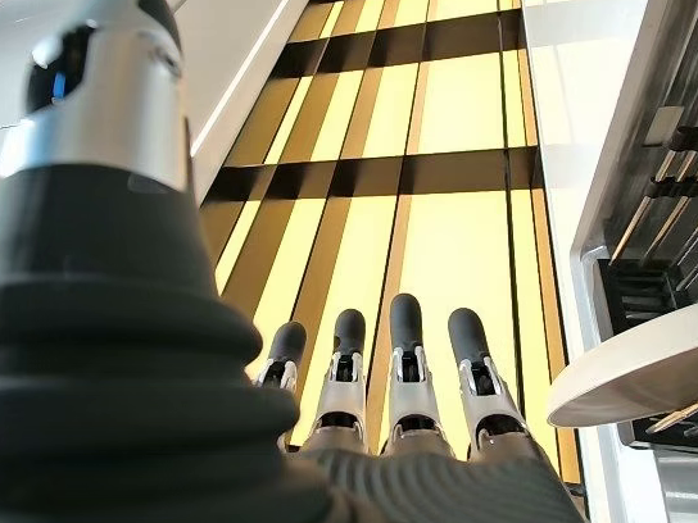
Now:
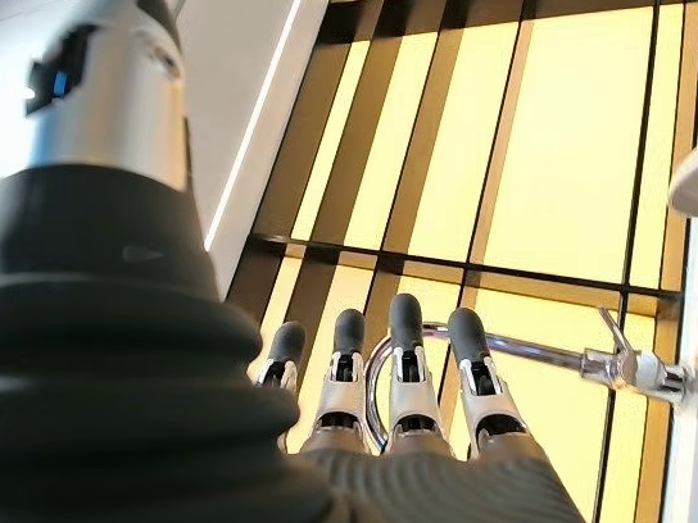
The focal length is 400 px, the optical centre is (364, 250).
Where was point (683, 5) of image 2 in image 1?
[529, 190]
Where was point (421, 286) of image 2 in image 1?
hidden
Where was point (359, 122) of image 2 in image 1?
[247, 275]
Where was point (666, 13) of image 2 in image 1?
[517, 196]
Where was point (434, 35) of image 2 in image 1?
[325, 198]
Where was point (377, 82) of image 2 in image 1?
[269, 236]
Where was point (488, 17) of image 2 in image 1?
[372, 187]
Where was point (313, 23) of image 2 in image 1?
[204, 180]
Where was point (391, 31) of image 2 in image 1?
[285, 191]
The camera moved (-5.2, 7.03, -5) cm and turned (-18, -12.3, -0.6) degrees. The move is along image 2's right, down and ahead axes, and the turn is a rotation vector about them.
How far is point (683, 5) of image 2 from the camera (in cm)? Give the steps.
Match in image 1: (529, 190)
Lens distortion: too large to triangulate
Depth by eye ≈ 73.4 cm
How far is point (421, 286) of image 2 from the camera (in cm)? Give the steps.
Match in image 1: hidden, so can't triangulate
Depth by eye ≈ 80.4 cm
